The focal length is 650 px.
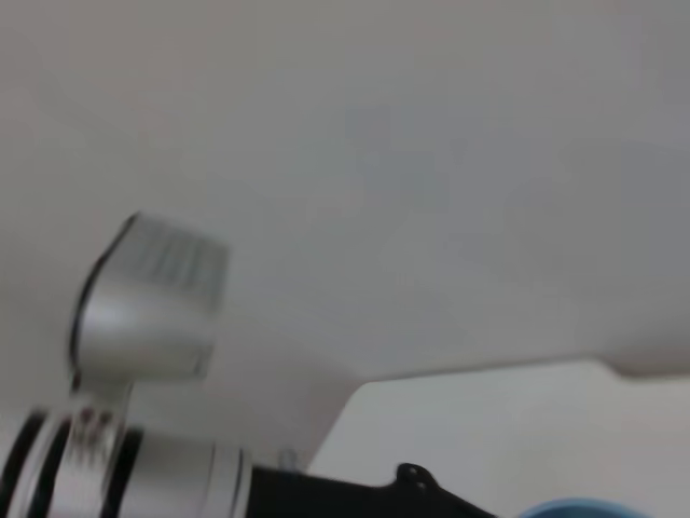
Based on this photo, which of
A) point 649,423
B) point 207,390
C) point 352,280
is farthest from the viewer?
point 207,390

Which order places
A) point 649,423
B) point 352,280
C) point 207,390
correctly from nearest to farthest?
point 649,423, point 352,280, point 207,390

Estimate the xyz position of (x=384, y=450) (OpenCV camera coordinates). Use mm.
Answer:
(33, 198, 681)

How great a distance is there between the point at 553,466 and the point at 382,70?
0.993 feet

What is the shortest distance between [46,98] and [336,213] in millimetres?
296

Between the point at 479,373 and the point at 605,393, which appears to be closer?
the point at 605,393

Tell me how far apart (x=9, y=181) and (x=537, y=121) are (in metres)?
0.64

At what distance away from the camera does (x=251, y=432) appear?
106.4 centimetres

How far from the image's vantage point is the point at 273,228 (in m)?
0.61

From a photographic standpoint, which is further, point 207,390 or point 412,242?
point 207,390

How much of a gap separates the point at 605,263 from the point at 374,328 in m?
0.28

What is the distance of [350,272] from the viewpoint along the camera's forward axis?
608 millimetres

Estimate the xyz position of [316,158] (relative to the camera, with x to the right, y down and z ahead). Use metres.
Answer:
(-0.027, -0.078, 0.495)

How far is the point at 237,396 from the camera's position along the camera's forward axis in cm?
97.5

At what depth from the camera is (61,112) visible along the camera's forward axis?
612mm

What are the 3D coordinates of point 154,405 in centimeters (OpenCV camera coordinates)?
(-33.5, 24.5, 111.5)

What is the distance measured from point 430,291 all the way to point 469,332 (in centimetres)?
6.0

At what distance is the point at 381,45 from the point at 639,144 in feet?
0.51

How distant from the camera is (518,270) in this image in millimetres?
491

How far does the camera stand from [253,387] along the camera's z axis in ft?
3.03

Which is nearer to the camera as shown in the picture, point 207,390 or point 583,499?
point 583,499

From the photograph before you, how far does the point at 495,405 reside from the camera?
1.899 feet

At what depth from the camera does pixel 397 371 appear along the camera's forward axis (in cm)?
72.2
